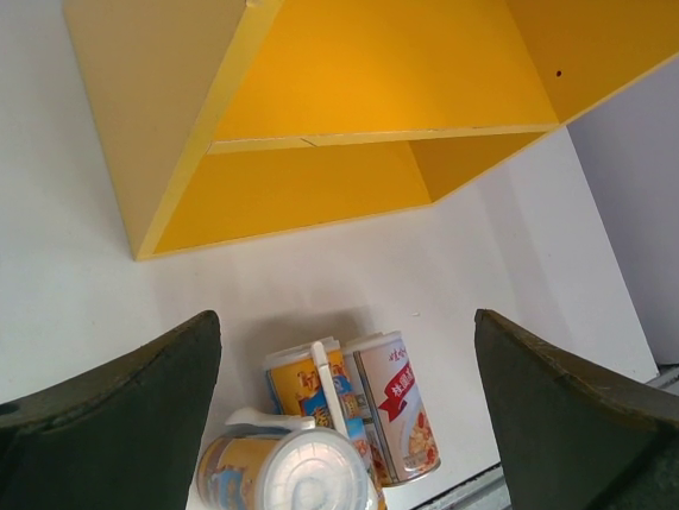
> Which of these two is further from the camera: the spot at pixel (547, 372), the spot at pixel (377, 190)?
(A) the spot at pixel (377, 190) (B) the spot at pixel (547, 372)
A
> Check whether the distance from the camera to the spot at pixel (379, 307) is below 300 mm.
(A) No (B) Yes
A
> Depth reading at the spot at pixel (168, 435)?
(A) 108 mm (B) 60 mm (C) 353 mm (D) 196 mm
A
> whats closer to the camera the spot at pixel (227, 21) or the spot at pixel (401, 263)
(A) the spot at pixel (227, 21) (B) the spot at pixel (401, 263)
A
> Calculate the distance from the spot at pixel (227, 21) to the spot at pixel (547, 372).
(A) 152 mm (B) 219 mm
A
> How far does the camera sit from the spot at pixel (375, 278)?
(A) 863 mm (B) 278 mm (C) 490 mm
C
